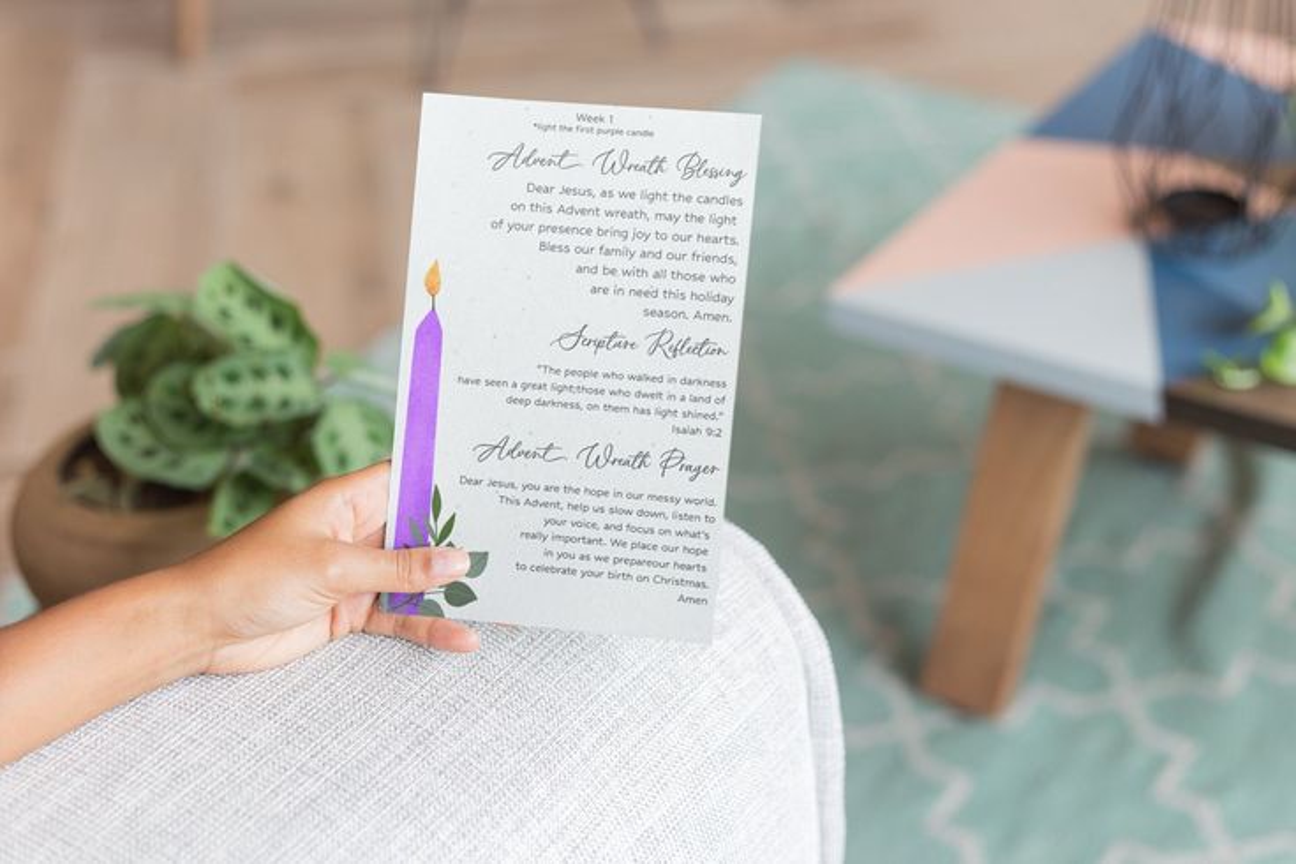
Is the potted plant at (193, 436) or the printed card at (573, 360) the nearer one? the printed card
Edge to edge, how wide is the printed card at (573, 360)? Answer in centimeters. about 15.5 cm
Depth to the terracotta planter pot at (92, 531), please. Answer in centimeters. about 137.9 cm
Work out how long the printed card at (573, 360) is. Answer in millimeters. about 244 mm
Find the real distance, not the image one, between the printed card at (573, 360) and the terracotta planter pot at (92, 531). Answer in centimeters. about 49.6 cm
